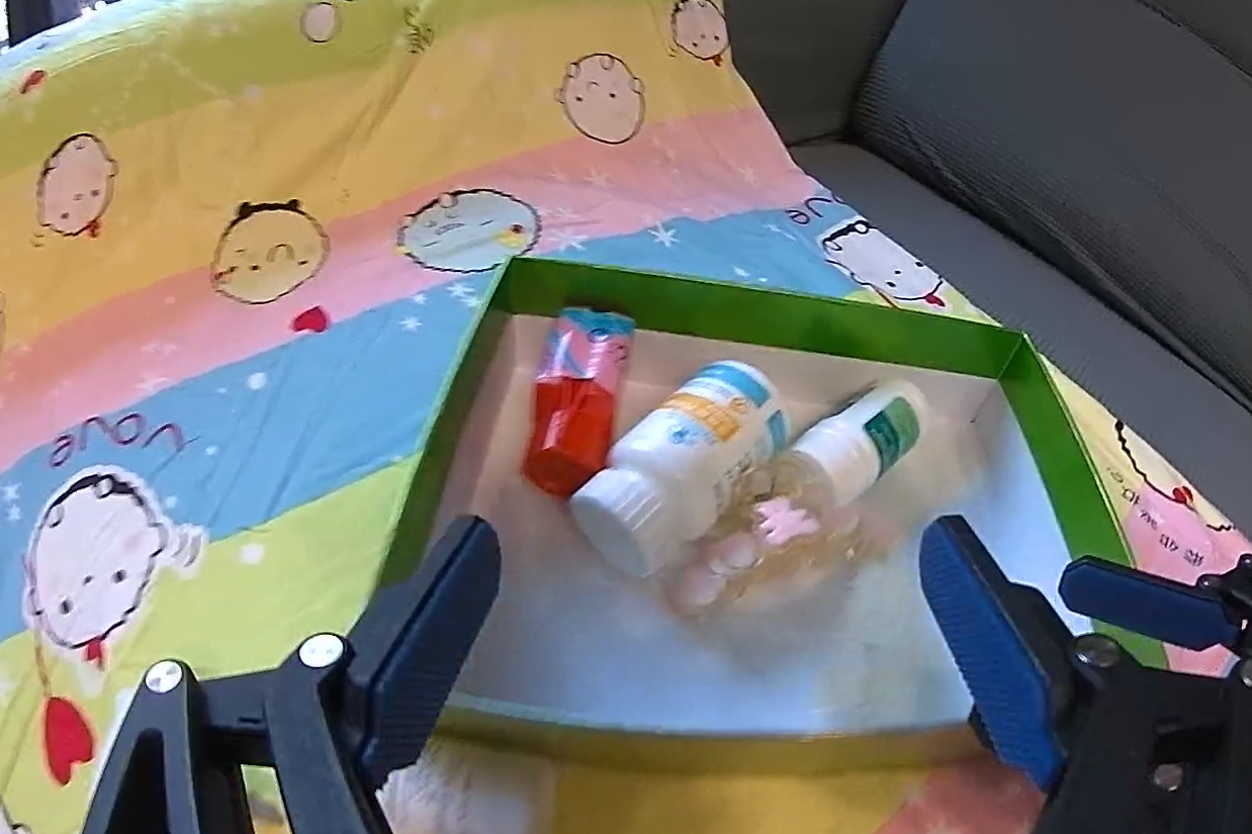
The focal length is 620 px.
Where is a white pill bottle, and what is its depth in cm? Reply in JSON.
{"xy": [662, 493], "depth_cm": 22.8}
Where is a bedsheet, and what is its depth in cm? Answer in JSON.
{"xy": [212, 228], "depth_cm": 33.2}
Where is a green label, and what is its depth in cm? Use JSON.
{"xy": [893, 430], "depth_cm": 28.7}
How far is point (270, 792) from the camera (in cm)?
13.8
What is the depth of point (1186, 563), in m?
0.301
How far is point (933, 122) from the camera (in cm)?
65.8
